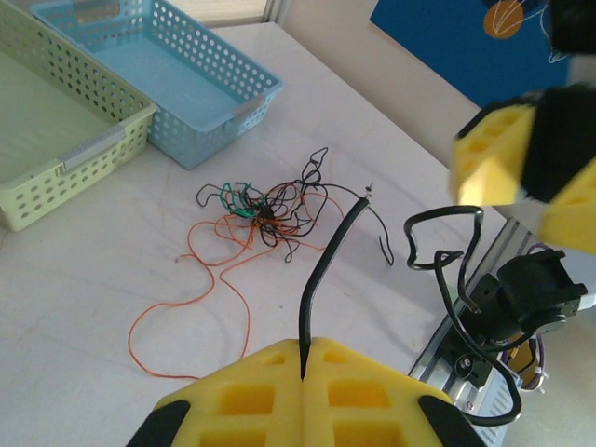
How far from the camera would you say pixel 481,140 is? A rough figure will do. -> around 20 cm
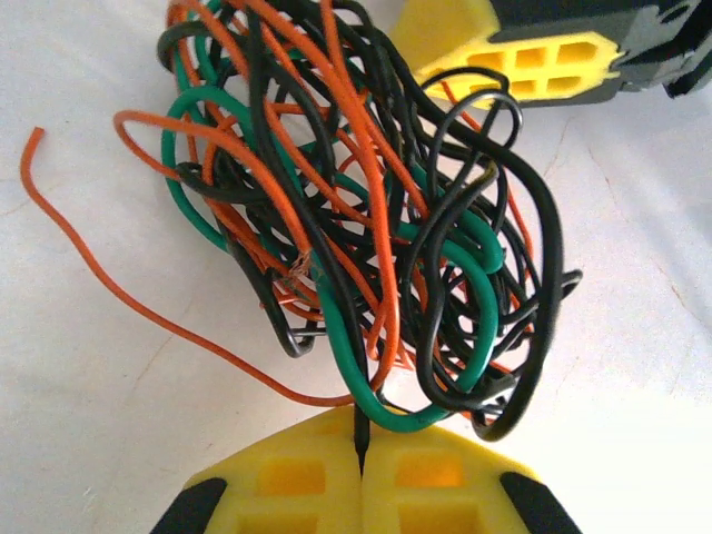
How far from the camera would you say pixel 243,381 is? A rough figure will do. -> around 12 cm
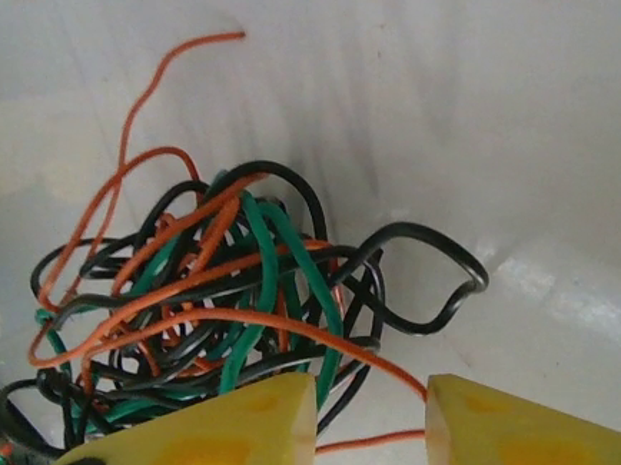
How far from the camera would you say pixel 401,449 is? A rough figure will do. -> around 16 cm
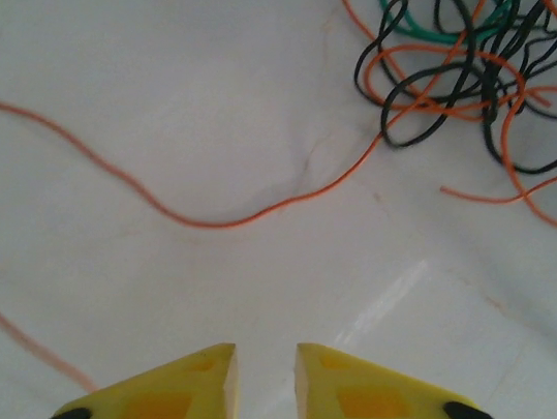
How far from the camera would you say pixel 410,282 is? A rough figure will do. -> around 18 cm
